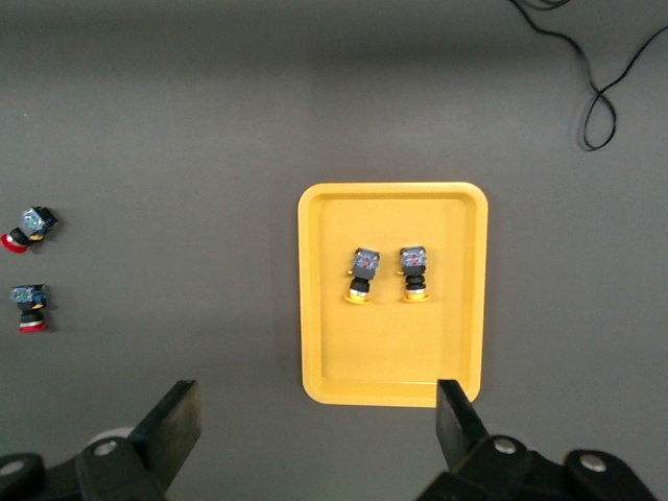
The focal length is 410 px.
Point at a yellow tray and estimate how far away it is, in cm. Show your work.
Pixel: (381, 352)
Edges: (392, 183), (392, 405)
Apparent span = 405 − 183 = 222 px
Real span ≈ 33.5 cm
Distance from the camera = focal length × real span ÷ apparent span = 410 × 33.5 ÷ 222 = 61.9 cm
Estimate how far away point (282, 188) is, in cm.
60.9
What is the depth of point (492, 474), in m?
0.094
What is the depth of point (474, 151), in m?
0.573
